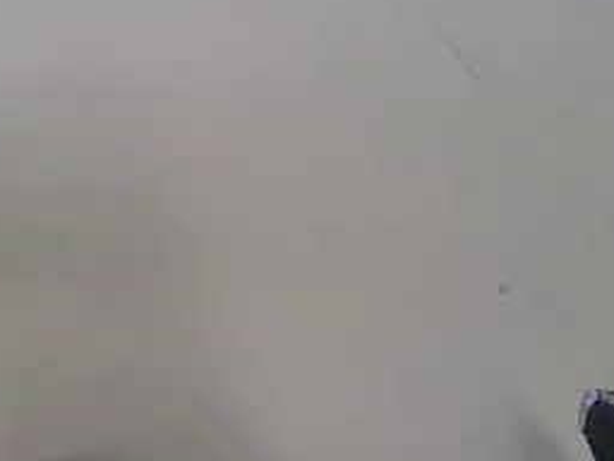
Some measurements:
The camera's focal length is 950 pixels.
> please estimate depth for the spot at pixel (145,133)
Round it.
Approx. 6 inches
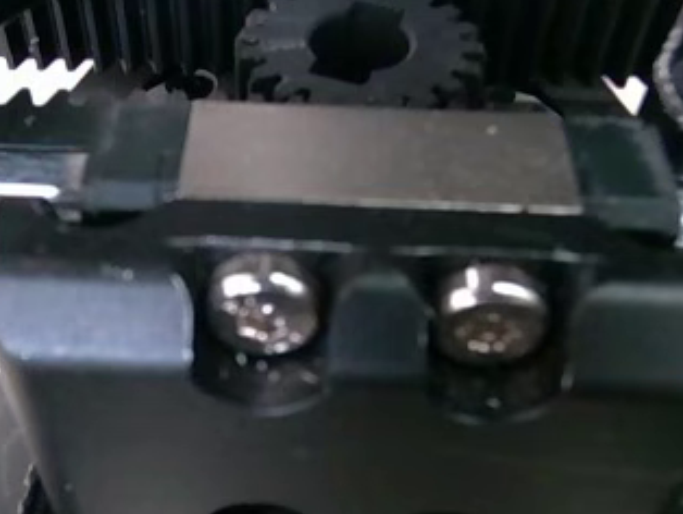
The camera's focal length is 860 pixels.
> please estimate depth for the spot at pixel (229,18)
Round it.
Approx. 3 inches
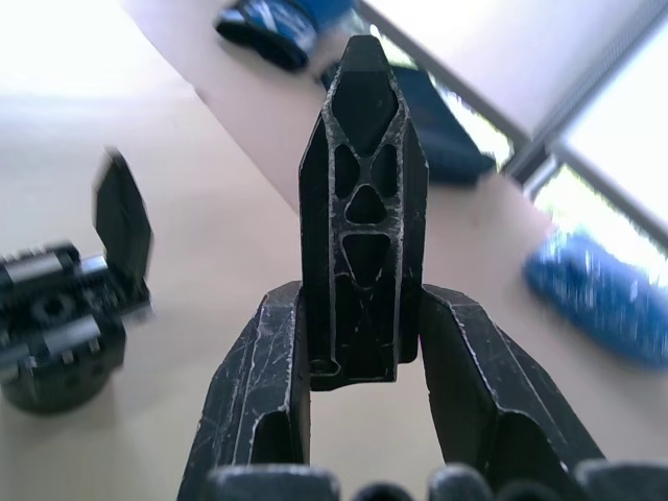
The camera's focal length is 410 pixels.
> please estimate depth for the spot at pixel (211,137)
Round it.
Approx. 15 inches
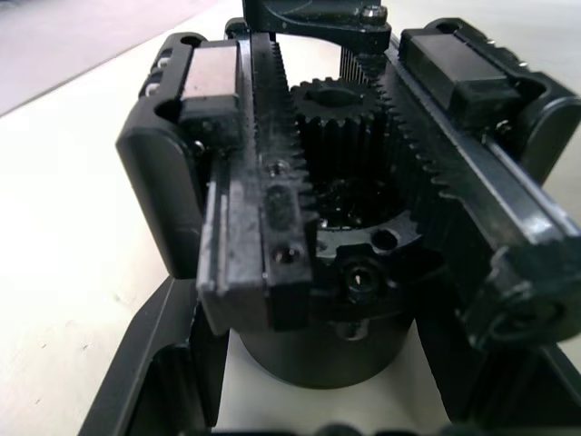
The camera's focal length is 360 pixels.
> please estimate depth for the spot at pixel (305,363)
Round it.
Approx. 3 inches
